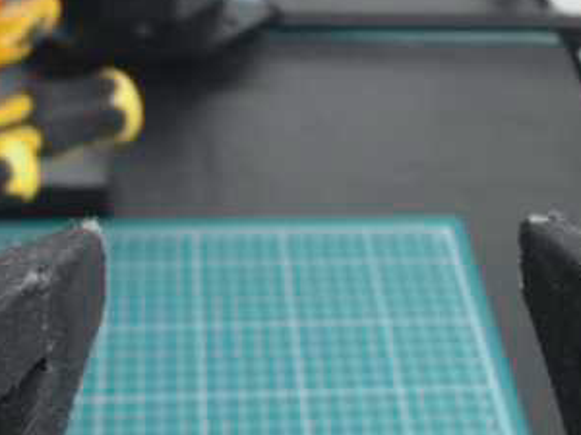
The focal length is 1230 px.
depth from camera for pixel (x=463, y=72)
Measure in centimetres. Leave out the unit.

87.1

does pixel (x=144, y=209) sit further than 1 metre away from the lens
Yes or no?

no

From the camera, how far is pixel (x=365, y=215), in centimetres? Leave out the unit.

73.5

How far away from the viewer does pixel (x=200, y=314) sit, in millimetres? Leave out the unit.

659

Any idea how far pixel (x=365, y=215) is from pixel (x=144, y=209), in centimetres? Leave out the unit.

13.0

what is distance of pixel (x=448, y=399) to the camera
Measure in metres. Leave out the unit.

0.621

